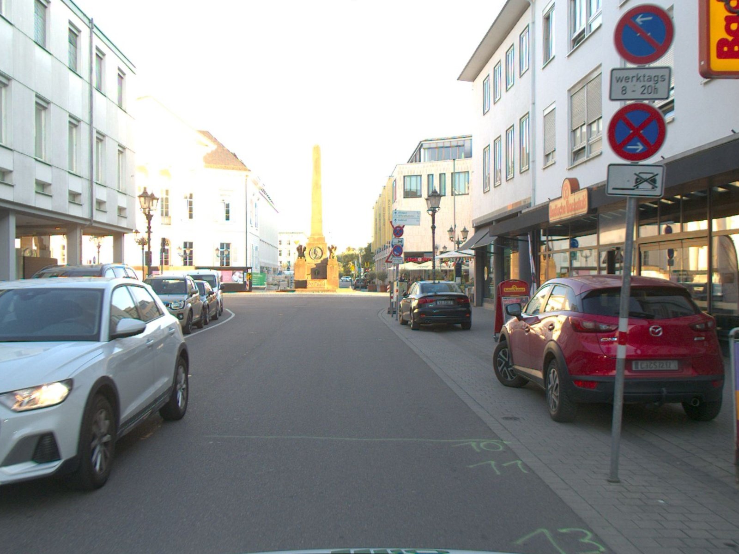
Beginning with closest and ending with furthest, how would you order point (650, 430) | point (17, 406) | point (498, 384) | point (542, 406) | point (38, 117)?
1. point (17, 406)
2. point (650, 430)
3. point (542, 406)
4. point (498, 384)
5. point (38, 117)

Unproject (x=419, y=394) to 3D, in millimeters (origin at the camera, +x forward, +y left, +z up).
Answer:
(9887, -655, -1481)

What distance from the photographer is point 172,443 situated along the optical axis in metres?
6.79

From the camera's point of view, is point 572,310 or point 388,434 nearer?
point 388,434

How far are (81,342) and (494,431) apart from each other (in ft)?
13.4

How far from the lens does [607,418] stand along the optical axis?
8523 mm

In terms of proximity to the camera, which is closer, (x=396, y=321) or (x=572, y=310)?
(x=572, y=310)

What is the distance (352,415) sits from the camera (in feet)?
27.3

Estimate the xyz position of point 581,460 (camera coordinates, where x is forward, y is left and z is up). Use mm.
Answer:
(5995, -1687, -1398)

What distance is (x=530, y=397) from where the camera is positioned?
9.73 meters

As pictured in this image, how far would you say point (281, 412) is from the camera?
332 inches

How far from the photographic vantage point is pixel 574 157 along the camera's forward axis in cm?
2282

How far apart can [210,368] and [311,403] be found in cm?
365

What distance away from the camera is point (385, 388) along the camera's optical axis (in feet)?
34.0

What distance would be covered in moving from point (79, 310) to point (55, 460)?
11.2 feet

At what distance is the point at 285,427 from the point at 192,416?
3.69 feet

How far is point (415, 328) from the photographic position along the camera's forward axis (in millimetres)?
21966

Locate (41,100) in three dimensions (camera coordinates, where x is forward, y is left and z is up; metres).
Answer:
(25.73, 11.46, 5.87)

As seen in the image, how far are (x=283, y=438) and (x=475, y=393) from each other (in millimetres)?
3759

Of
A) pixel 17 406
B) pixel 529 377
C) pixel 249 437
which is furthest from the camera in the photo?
pixel 529 377

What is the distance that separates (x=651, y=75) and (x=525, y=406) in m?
4.67

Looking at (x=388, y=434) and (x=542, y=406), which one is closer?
(x=388, y=434)

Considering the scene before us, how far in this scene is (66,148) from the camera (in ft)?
91.4
